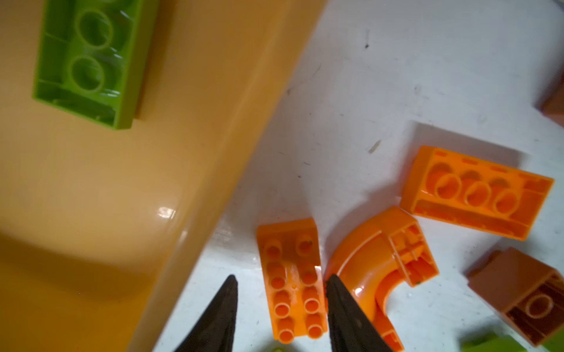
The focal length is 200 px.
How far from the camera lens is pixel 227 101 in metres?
0.095

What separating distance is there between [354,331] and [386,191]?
0.225 feet

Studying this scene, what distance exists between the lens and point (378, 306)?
11.3cm

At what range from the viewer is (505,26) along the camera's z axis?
0.307ft

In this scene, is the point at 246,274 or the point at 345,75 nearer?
the point at 345,75

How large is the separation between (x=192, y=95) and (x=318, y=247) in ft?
0.308

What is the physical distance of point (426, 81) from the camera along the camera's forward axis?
3.85 inches

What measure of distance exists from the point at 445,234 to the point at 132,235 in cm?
17.6

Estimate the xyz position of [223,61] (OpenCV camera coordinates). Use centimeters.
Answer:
(-2.6, -4.7, 9.0)

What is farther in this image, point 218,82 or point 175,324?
point 175,324

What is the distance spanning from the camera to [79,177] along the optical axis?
10.0 centimetres

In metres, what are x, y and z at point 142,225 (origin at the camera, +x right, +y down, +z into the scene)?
(-0.074, 0.027, 0.105)

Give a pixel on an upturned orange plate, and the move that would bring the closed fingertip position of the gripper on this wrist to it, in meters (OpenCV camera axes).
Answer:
(476, 195), offset (0.101, -0.039, 0.007)

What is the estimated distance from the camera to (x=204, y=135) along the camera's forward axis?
0.319 ft

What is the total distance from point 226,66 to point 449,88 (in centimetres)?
11.0

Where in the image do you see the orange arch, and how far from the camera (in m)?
(363,259), 0.104 m

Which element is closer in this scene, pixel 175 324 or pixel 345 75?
pixel 345 75

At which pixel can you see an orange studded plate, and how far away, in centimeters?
(290, 283), 10.5 centimeters

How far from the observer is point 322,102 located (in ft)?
0.323

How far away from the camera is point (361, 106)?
9.9cm
